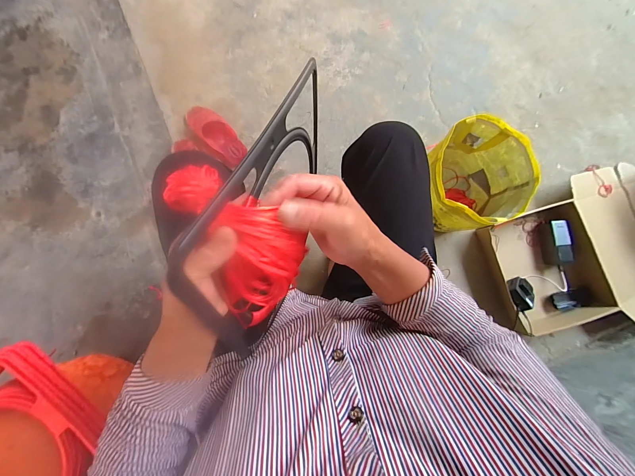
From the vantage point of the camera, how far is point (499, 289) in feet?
2.488

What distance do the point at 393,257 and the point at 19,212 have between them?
117.1 cm

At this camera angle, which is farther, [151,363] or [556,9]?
[556,9]

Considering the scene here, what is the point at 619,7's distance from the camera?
915mm

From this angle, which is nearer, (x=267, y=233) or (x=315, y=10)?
(x=267, y=233)

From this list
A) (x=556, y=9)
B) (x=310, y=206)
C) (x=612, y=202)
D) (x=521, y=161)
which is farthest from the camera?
(x=556, y=9)

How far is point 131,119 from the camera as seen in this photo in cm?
88.9

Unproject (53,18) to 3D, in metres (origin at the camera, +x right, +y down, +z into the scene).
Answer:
(-0.882, -0.735, 0.923)

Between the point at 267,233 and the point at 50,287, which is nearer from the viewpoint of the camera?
the point at 267,233

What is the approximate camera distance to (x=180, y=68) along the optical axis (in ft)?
2.887

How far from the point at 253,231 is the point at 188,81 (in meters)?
0.876

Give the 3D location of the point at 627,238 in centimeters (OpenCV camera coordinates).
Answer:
(88.5, 0.2, 78.8)

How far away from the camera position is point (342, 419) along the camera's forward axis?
26.8 cm

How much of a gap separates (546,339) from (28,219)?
5.233 feet

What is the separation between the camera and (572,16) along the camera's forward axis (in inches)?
35.27

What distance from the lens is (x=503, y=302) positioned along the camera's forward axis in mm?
757

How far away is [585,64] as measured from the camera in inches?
34.64

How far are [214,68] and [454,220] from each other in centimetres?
83.6

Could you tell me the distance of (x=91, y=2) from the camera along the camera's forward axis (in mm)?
915

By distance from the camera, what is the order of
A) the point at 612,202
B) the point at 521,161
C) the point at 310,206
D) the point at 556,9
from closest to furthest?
the point at 310,206
the point at 521,161
the point at 612,202
the point at 556,9

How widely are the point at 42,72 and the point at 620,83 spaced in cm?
187.5

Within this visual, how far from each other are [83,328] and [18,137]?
64.6 cm

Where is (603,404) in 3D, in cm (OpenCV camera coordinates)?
(59.9, 34.8, 57.7)
